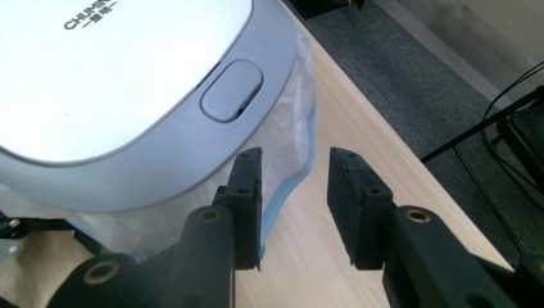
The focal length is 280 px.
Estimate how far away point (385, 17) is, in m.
1.509
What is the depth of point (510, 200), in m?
1.104
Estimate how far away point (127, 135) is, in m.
0.129
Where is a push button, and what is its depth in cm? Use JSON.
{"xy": [231, 90], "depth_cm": 14.7}
